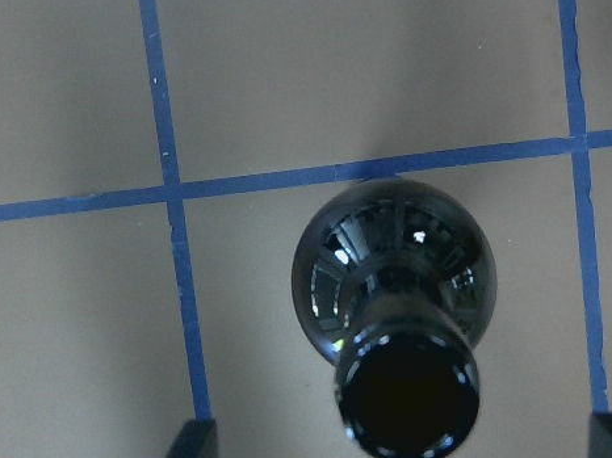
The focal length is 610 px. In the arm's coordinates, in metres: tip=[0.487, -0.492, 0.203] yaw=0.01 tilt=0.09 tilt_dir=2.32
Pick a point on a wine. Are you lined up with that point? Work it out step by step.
Wine: at (397, 311)
Where the gripper would land: (395, 292)
Error right in the picture: about 0.000 m
Error up in the picture: about 0.038 m (as if seen from straight overhead; perspective puts the point's pixel below the landing spot)
Picture right, in the arm's axes = (cos(yaw), sin(yaw)) = (cos(0.01), sin(0.01)) = (1.000, 0.010)
Picture up, in the arm's axes = (-sin(yaw), cos(yaw)) = (-0.010, 1.000)
Move = error right * picture right + error up * picture up = 0.000 * (1.000, 0.010) + 0.038 * (-0.010, 1.000) = (0.000, 0.038) m
New position = tip + move = (0.487, -0.492) + (0.000, 0.038) = (0.487, -0.454) m
Length of the move = sqrt(0.000^2 + 0.038^2) = 0.038 m
Lined up (within 0.02 m)? 0.038 >= 0.02, so no
